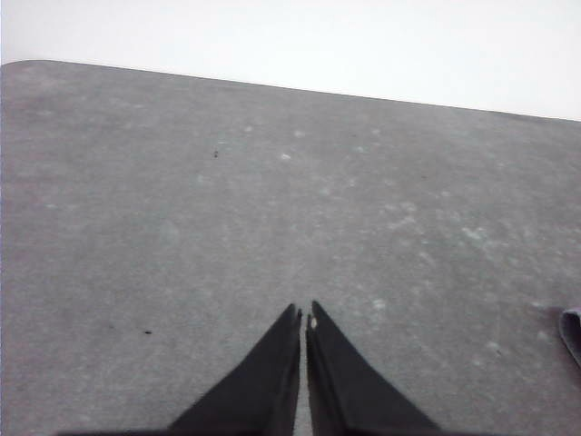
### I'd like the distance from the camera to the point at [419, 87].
Approximately 70.9 cm.

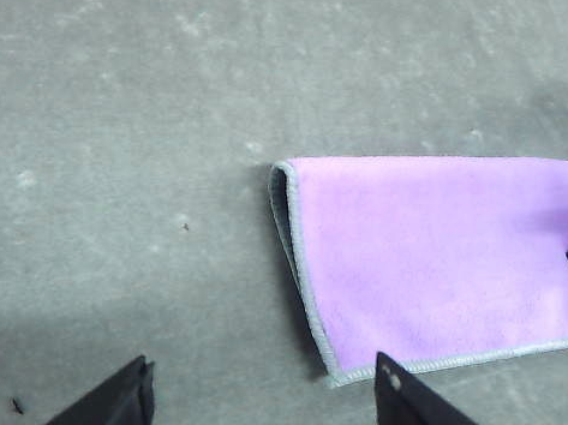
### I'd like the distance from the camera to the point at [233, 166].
Approximately 31.7 cm.

